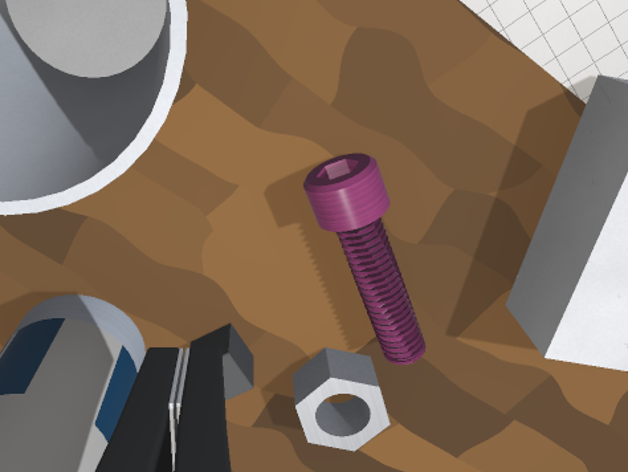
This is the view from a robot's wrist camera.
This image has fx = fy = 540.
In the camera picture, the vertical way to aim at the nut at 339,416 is down.
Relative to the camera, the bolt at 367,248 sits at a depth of 17.7 centimeters.
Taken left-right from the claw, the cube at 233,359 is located 0.9 centimeters to the right.
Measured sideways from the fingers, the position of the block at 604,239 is 12.1 centimeters to the right.
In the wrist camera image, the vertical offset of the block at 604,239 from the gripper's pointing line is 1.8 centimeters up.
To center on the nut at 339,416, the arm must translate right.
